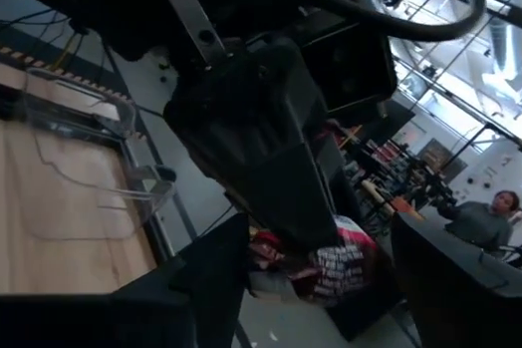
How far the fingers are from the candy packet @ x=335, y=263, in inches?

0.6 in

